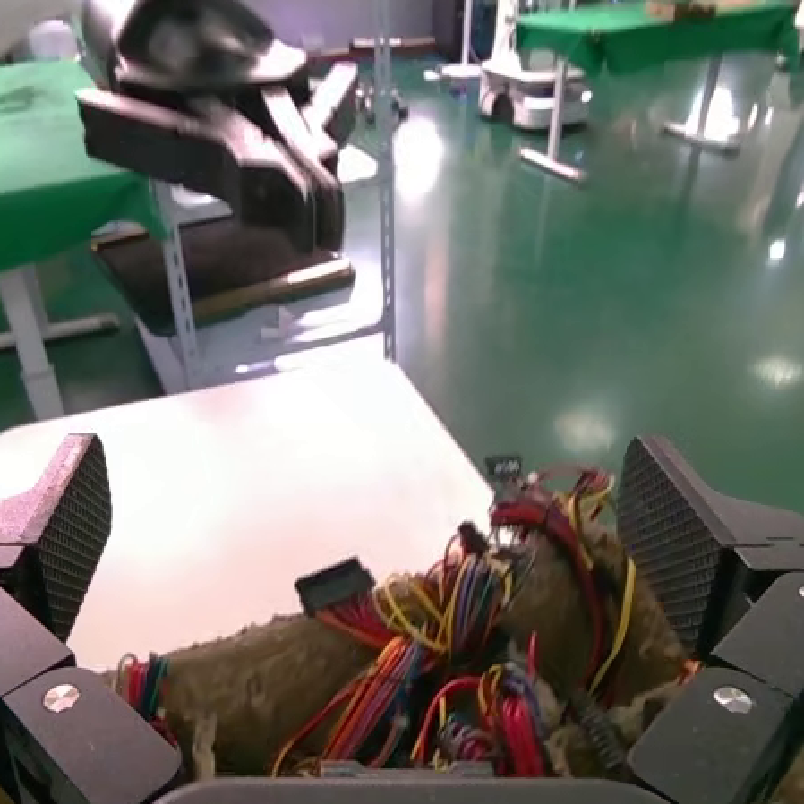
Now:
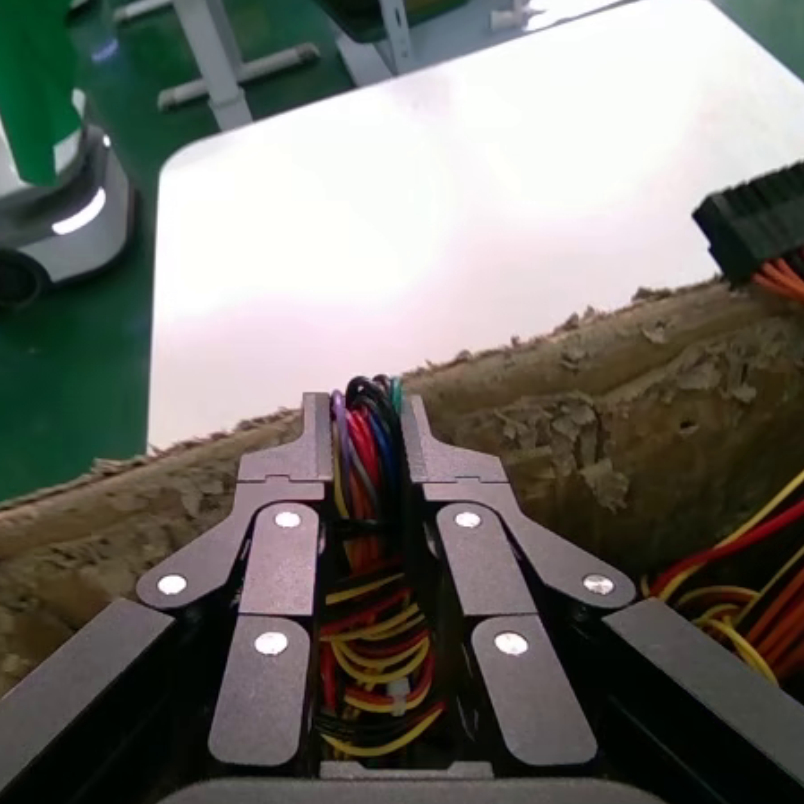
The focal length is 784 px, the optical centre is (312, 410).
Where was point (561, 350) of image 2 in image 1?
[238, 642]
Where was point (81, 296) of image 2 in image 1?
out of view
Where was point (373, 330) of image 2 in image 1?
[152, 596]
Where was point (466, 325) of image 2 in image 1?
[220, 594]
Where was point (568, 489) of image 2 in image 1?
[245, 710]
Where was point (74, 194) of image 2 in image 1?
out of view
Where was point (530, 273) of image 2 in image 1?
[268, 557]
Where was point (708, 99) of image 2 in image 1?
[390, 438]
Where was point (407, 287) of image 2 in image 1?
[179, 563]
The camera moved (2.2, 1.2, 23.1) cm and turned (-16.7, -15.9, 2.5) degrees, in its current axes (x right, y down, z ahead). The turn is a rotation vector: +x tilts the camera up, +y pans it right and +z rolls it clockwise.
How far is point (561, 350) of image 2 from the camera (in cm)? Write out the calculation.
Match in image 1: (238, 642)
Lens distortion: small
Corrected for the turn = (238, 642) rotated by (16.7, 15.9, -2.5) degrees = (462, 405)
Parallax in x = 462 - 561 = -99 px
Pixels from centre = 462 - 312 = 150 px
Depth = (focal length × move right - pixels from centre × move ahead) / parallax = (784 × 2.2 - 150 × 23.1) / (-99) = (1724.8 - 3465) / (-99) = -1740.2 / (-99) = 17.6 cm
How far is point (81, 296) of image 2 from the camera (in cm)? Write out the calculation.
Match in image 1: out of view, so can't triangulate
Estimated depth ≈ 192.9 cm
